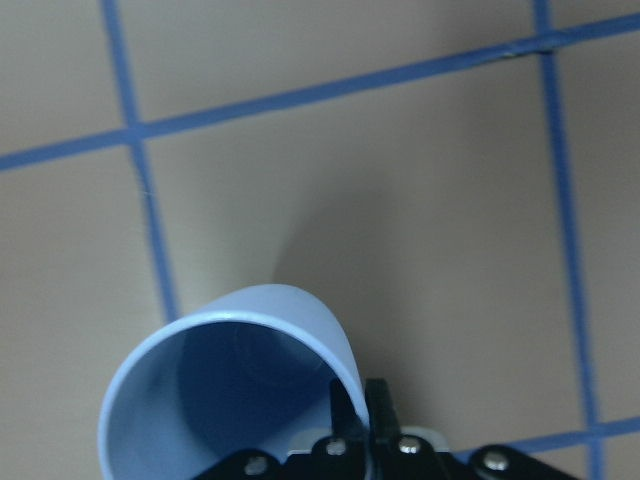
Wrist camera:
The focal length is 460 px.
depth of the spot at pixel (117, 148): 28 cm
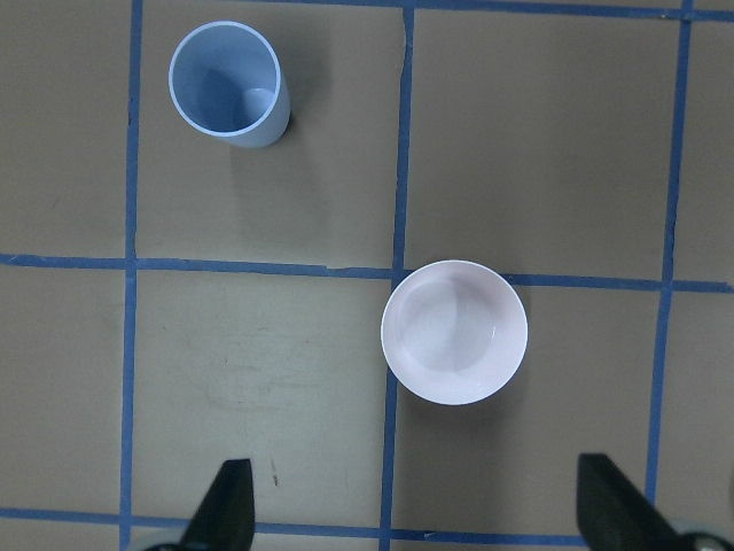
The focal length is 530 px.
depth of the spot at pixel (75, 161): 48 cm
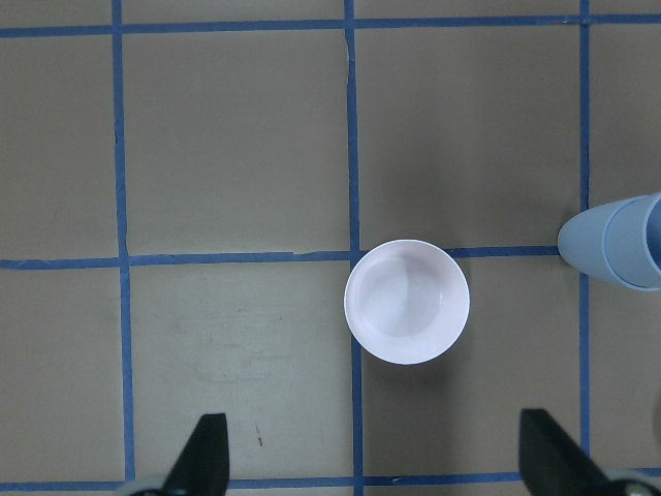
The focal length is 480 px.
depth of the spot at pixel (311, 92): 49 cm
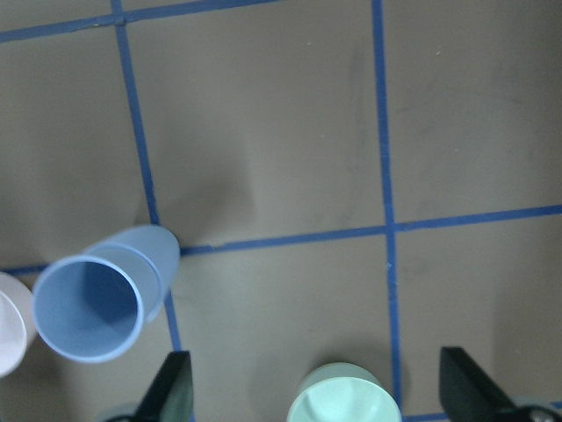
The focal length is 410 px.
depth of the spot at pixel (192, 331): 46 cm
